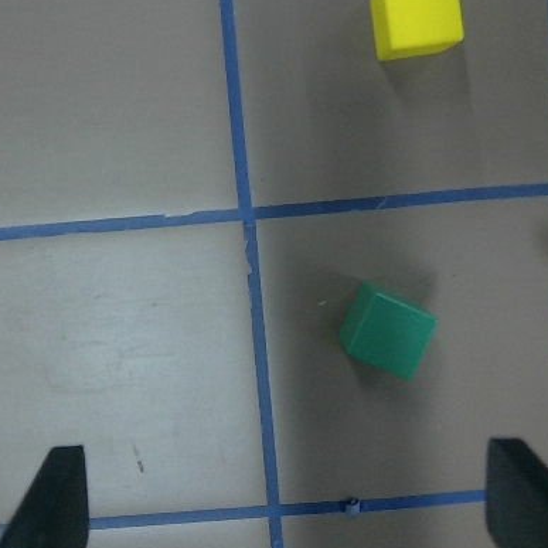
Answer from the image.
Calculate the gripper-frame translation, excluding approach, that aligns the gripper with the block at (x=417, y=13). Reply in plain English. Along its own axes, the gripper should go toward the block at (x=417, y=13) by 110mm right and 163mm up.
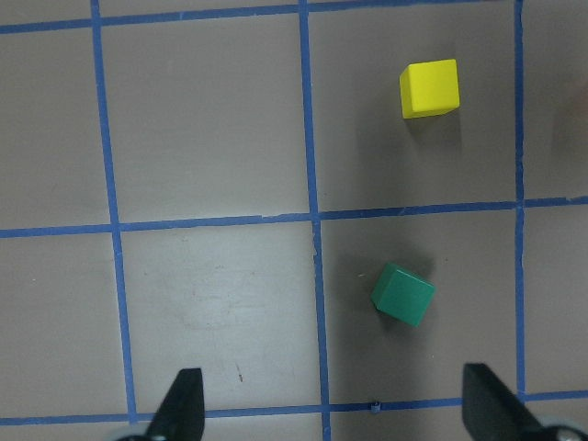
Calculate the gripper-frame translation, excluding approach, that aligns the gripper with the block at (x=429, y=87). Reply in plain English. Along its own axes, the gripper should go toward the block at (x=429, y=87) by 123mm right and 164mm up.
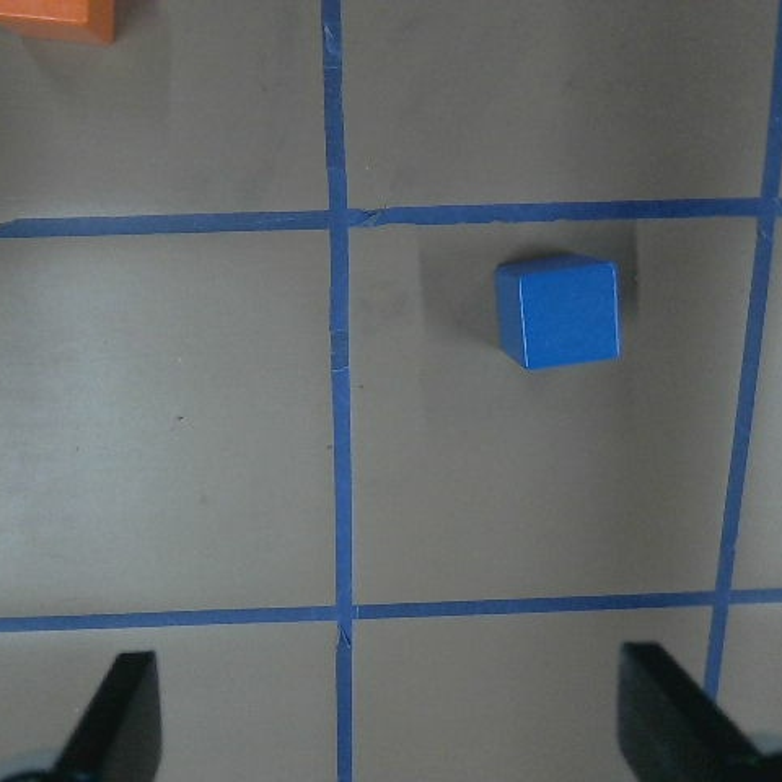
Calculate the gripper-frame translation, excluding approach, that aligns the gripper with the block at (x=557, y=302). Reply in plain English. Along its own axes, the gripper should go toward the block at (x=557, y=302) by 102mm right and 77mm up.
